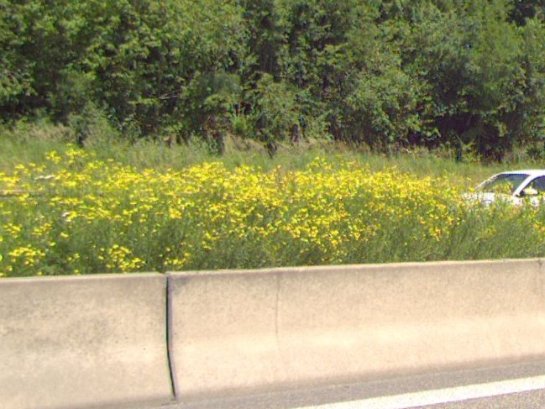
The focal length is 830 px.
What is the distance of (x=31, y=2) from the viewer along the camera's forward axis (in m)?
29.3

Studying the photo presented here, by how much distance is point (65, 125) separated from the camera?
100ft

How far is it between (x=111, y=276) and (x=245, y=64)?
3068 centimetres

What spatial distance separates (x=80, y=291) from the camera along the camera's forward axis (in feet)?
18.2

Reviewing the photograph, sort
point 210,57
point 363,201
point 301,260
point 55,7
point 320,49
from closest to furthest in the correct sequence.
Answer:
point 301,260 → point 363,201 → point 55,7 → point 320,49 → point 210,57

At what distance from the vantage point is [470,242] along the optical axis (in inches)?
276

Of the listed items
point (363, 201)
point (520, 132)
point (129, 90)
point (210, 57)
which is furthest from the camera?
point (520, 132)

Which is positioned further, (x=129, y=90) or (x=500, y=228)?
(x=129, y=90)

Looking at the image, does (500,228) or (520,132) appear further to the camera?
(520,132)

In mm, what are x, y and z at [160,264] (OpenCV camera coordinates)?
(-824, 427, 6448)

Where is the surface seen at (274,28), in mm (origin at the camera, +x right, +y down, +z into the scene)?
(127, -7053, 34685)

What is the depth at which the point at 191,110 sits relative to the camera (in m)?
35.6

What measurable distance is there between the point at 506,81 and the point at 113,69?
1996 centimetres

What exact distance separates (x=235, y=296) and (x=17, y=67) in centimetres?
2615

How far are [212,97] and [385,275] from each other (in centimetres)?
2615

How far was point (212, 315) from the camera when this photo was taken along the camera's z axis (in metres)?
5.87

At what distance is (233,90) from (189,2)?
6293 millimetres

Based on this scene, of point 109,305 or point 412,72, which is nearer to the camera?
point 109,305

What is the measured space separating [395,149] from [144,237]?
3114 centimetres

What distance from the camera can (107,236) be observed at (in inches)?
246

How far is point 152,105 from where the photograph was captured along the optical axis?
1310 inches

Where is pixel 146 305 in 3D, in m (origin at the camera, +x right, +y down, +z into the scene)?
(-0.82, 0.64, 5.71)

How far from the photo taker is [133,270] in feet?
19.3
